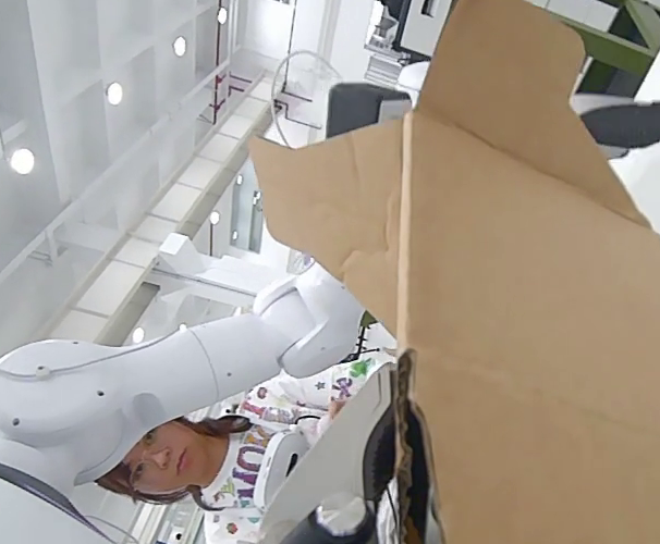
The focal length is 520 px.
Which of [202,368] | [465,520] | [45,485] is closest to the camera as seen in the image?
[465,520]

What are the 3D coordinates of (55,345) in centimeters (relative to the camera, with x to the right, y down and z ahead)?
(-26.8, 7.3, 54.2)

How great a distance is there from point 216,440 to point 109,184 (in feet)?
18.975

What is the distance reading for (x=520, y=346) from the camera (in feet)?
0.311

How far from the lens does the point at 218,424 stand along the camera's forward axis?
40.44 inches

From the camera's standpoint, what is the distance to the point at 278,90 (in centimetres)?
707.2

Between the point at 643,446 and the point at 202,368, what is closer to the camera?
the point at 643,446

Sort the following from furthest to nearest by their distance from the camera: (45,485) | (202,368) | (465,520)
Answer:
(202,368)
(45,485)
(465,520)

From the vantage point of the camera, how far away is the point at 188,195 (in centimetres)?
666.1

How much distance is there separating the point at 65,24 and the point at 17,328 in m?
2.758

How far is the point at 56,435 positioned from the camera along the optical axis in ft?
1.606

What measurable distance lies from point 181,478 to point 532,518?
990mm

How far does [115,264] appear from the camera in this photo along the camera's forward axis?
609.4 cm

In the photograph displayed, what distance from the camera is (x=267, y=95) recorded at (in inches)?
286.26

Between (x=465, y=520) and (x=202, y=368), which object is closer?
(x=465, y=520)

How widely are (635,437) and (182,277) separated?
627.6 centimetres

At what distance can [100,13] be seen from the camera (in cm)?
559.8

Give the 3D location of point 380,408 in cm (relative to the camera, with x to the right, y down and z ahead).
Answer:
(1.0, 2.9, 10.8)

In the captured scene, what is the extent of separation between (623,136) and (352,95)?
5.08 inches

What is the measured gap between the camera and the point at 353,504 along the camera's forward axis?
8.1 centimetres

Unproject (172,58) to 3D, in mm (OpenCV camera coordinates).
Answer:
(-1811, -2447, 6784)

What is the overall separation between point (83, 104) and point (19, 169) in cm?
96.5
